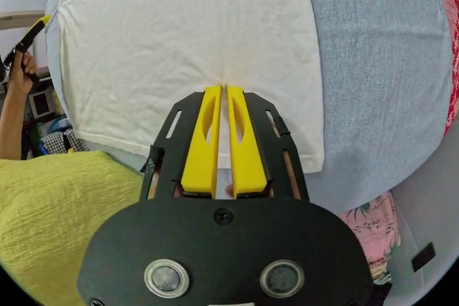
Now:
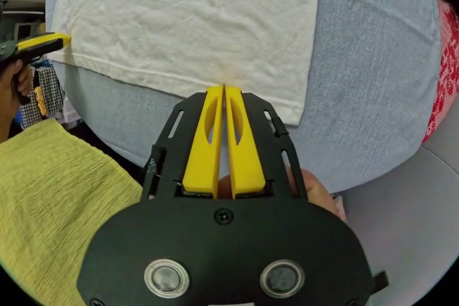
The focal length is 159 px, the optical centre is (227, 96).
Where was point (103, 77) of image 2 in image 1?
[139, 157]
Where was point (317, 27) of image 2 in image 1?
[324, 81]
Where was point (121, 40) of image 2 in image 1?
[143, 126]
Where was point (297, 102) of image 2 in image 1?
[317, 154]
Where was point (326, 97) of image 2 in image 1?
[343, 141]
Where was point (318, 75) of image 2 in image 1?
[333, 125]
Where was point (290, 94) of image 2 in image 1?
[309, 149]
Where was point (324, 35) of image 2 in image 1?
[332, 87]
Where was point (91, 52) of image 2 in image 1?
[118, 135]
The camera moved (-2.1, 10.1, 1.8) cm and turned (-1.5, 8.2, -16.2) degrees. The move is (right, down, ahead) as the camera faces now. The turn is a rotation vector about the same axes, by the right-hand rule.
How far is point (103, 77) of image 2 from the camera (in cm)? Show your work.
Match in image 1: (139, 157)
Lens distortion: too large to triangulate
Estimated depth ≈ 27.5 cm
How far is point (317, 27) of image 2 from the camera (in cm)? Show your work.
Match in image 1: (324, 81)
Lens distortion: too large to triangulate
Estimated depth ≈ 18.5 cm
